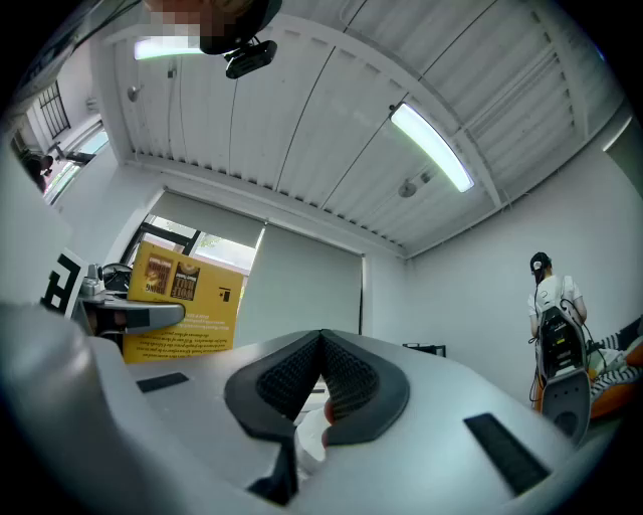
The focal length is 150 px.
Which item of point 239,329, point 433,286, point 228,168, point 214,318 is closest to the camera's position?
point 214,318

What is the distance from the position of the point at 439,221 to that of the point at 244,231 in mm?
3058

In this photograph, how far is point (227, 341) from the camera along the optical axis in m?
0.19

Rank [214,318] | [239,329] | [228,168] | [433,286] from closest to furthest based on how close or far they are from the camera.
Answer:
[214,318], [239,329], [228,168], [433,286]

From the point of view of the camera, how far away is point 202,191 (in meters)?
1.71

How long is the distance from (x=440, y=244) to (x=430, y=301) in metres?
1.02

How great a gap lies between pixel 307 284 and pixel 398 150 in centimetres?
197.8

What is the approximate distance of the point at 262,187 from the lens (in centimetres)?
200.2

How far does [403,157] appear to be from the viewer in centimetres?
138.2

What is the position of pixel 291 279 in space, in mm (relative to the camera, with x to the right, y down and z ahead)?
(-374, 295, 2008)

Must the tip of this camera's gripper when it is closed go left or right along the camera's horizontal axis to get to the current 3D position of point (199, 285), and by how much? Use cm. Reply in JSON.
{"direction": "left", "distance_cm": 15.6}

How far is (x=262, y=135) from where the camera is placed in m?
1.34

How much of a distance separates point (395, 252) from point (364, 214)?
1.07 m

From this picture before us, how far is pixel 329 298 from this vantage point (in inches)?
83.87

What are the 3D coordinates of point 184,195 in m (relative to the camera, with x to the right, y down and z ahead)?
(-2.027, -0.924, 1.731)

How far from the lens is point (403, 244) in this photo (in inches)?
111.57

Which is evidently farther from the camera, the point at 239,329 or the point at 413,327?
the point at 413,327

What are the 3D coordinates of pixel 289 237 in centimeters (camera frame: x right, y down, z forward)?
(-44.6, -29.0, 223.5)

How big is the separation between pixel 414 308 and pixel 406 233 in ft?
4.53

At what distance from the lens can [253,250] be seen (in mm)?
1963

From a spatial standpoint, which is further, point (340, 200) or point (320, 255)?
point (320, 255)

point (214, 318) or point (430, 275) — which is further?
point (430, 275)

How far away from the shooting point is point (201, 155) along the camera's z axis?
4.977ft

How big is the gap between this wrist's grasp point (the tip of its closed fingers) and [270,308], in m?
1.84

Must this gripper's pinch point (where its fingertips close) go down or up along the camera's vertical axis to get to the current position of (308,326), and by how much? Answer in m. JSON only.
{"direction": "down", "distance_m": 0.842}

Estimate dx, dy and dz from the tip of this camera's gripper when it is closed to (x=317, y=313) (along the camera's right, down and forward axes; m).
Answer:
(-0.015, 0.706, 1.871)

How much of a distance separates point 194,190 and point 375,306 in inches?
123.23
